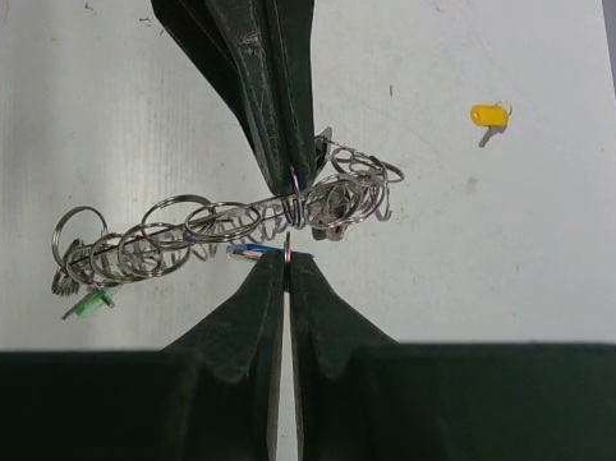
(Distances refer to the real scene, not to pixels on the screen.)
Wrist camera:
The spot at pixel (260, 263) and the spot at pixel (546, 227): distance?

508 millimetres

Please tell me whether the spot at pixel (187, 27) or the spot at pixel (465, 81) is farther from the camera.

the spot at pixel (465, 81)

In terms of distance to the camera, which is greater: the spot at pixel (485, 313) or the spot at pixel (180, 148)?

the spot at pixel (485, 313)

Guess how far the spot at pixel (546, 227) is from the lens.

561 millimetres

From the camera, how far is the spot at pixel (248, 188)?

416 millimetres

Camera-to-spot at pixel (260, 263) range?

134 millimetres

